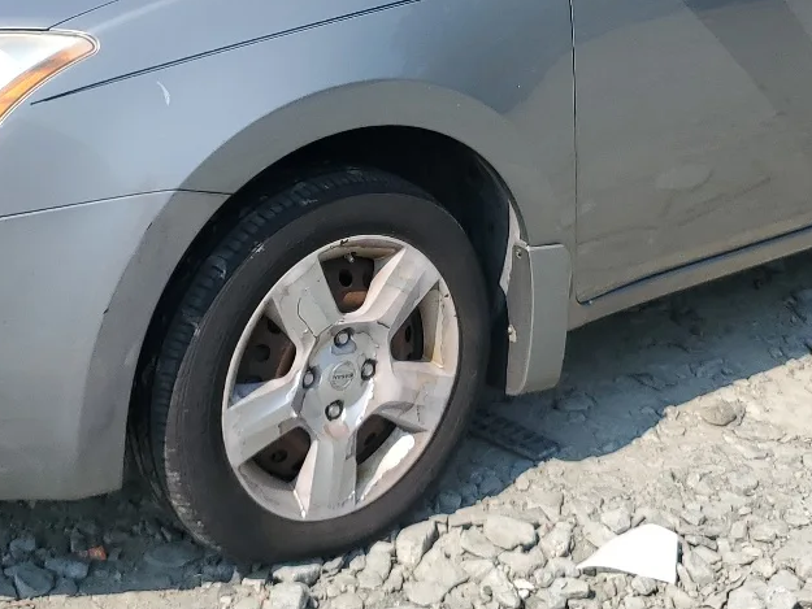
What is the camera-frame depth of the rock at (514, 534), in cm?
345.3
